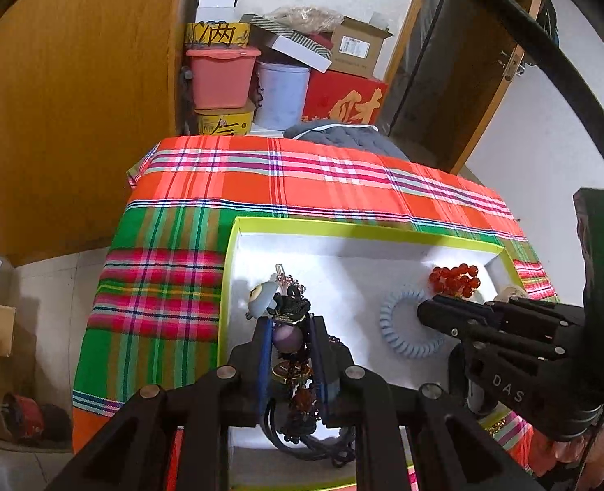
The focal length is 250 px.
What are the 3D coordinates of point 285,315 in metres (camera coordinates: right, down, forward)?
(-0.008, 0.034, 0.121)

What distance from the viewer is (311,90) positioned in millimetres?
842

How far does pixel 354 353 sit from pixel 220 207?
0.148 metres

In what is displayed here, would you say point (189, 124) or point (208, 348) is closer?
point (208, 348)

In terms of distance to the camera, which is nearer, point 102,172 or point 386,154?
point 102,172

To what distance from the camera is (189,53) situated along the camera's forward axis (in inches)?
20.31

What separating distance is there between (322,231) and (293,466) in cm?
14.7

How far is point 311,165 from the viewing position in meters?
0.264

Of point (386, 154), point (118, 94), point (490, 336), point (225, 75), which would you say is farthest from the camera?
point (386, 154)

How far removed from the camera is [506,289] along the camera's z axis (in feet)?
0.539

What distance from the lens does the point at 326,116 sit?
0.977 metres

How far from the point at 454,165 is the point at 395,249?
45.19 inches

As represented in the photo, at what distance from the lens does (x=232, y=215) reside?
0.195 meters

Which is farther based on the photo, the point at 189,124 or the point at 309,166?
the point at 189,124

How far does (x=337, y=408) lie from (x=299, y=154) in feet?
0.848

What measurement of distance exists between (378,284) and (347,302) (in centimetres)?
3.2

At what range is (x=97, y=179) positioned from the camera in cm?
46.6

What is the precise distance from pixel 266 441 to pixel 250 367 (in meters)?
0.062

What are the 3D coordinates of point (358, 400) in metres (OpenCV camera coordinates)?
(0.018, 0.047, 0.066)

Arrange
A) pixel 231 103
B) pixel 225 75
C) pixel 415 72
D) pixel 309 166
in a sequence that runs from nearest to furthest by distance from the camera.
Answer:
pixel 309 166 < pixel 225 75 < pixel 231 103 < pixel 415 72

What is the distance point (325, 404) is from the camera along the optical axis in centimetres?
6.4

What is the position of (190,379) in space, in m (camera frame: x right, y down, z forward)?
(-0.060, 0.073, 0.114)

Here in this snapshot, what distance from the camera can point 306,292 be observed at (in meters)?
0.164
